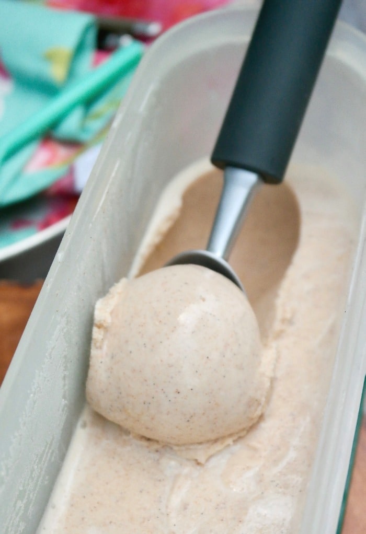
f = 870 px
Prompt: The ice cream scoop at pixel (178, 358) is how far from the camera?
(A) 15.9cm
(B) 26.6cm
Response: B

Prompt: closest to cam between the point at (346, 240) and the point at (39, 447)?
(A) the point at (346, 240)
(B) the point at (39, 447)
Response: B

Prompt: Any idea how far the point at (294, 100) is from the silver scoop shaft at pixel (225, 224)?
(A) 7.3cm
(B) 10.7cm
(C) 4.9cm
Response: C

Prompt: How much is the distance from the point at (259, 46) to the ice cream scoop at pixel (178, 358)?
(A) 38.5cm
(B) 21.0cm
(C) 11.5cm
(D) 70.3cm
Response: C

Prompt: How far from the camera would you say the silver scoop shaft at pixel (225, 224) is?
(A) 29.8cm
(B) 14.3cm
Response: A

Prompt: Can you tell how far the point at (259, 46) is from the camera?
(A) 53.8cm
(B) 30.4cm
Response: B

